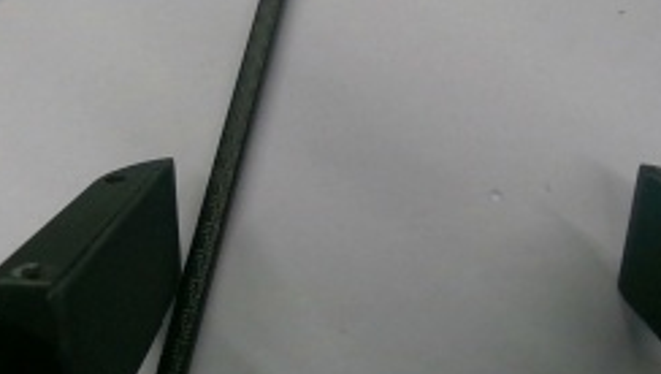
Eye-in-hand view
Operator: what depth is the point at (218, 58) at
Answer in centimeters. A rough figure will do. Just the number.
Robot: 12
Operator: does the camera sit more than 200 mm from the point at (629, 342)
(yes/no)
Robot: no
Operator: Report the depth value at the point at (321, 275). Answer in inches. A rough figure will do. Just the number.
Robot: 4
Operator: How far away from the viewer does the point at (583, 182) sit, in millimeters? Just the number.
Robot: 112
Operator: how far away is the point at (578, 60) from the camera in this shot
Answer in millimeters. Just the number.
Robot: 121
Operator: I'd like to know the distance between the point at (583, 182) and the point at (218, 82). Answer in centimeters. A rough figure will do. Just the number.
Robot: 7
